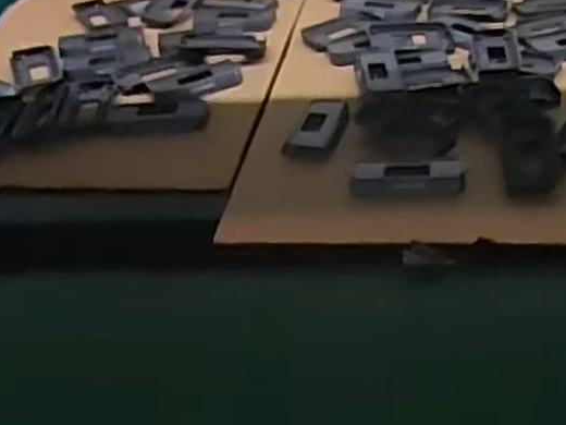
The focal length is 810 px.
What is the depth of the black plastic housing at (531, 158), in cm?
55.9
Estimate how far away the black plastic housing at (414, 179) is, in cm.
54.2
